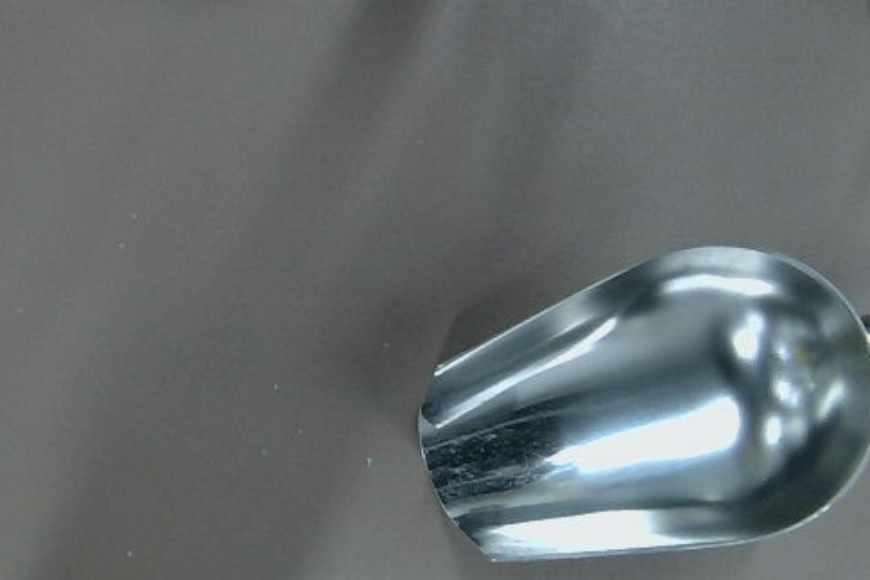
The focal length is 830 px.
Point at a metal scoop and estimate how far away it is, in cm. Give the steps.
Location: (689, 403)
Endpoints: (682, 251), (704, 545)
Apparent span = √((704 − 682)² + (545 − 251)²) = 295 px
Physical span ≈ 9.6 cm
Distance = focal length × physical span ÷ apparent span = 830 × 9.6 ÷ 295 = 27.0 cm
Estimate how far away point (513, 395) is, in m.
0.286
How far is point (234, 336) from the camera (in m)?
0.301
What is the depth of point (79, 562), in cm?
29.5
